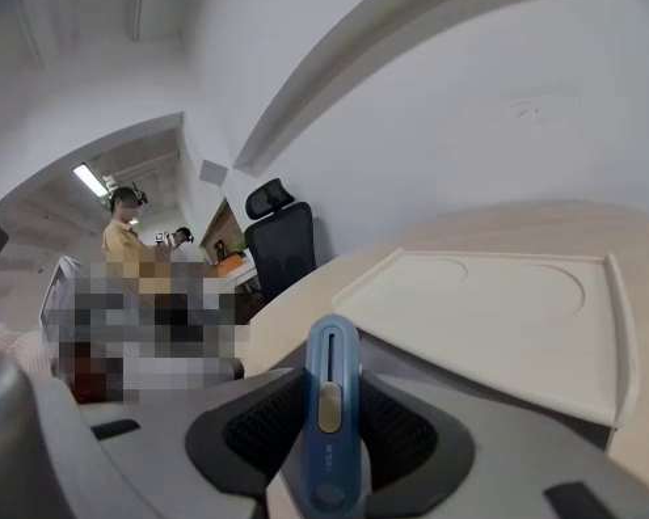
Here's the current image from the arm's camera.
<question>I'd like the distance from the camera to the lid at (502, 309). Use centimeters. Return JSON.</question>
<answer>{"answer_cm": 11.4}</answer>
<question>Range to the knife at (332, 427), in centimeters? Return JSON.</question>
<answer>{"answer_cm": 8.6}</answer>
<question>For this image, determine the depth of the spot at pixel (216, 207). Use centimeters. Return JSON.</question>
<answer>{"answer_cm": 235.9}</answer>
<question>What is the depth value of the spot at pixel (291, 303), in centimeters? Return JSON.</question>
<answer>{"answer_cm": 48.9}</answer>
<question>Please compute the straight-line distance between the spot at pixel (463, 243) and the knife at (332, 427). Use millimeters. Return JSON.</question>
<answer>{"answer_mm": 467}</answer>
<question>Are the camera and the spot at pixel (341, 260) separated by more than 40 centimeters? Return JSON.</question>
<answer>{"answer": true}</answer>
